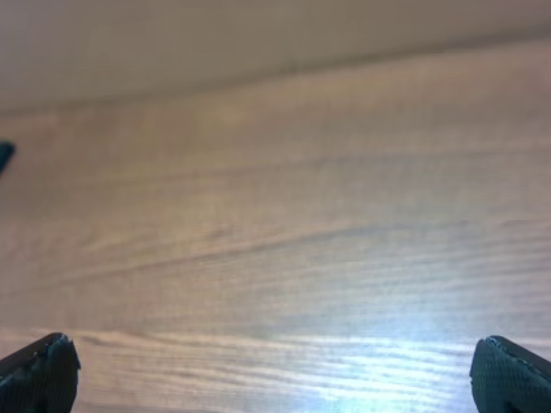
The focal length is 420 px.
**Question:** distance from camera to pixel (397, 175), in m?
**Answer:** 0.48 meters

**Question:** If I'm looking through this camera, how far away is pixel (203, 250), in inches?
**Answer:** 20 inches

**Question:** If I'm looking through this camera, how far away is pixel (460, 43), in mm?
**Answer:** 558 millimeters

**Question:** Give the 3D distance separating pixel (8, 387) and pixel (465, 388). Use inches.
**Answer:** 15 inches

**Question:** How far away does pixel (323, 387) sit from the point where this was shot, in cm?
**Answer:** 39 centimeters

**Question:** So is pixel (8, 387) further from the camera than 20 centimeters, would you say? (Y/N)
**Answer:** N

